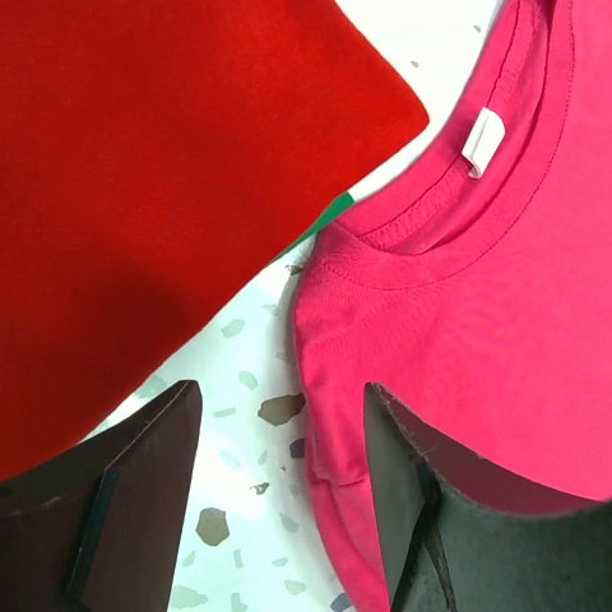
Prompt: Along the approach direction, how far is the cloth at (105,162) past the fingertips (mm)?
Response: approx. 73 millimeters

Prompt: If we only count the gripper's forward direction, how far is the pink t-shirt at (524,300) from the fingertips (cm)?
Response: approx. 11.5 centimeters

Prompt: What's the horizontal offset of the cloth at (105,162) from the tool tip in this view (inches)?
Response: left by 2.4 inches

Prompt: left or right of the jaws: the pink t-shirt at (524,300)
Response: right

